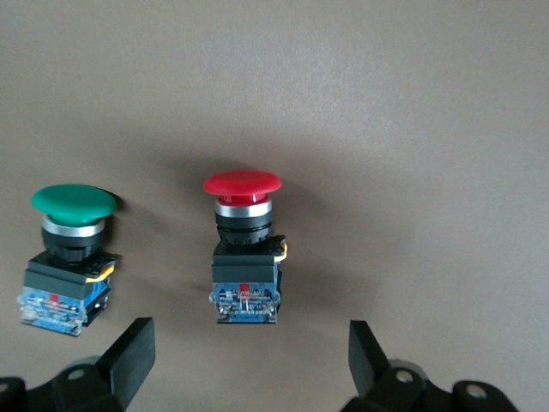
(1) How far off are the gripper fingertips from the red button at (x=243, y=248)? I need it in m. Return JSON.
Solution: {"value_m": 0.040}
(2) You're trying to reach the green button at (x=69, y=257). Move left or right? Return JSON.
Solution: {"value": "left"}
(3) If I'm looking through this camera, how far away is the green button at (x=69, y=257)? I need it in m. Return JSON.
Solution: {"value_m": 0.170}
